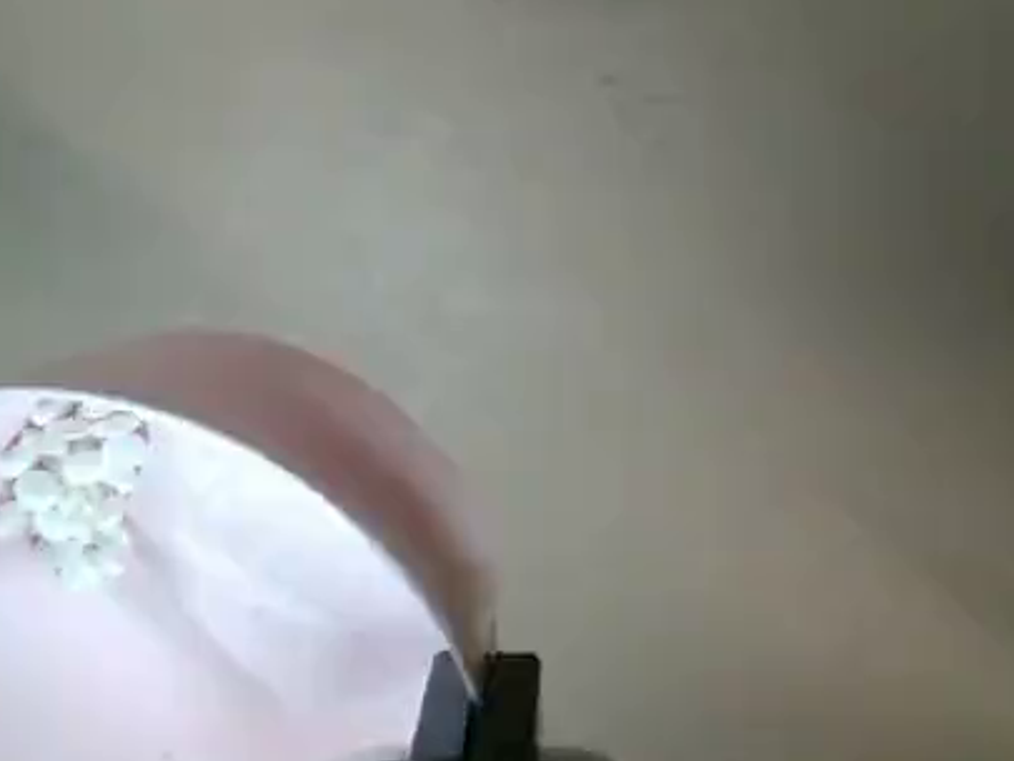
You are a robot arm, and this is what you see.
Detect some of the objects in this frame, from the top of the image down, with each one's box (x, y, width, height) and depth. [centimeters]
1. white bead: [103, 433, 45, 55], 18.9 cm
2. white bead: [60, 446, 45, 40], 18.6 cm
3. white bead: [13, 468, 50, 45], 18.3 cm
4. white bead: [93, 496, 32, 37], 19.3 cm
5. white bead: [90, 528, 40, 33], 19.5 cm

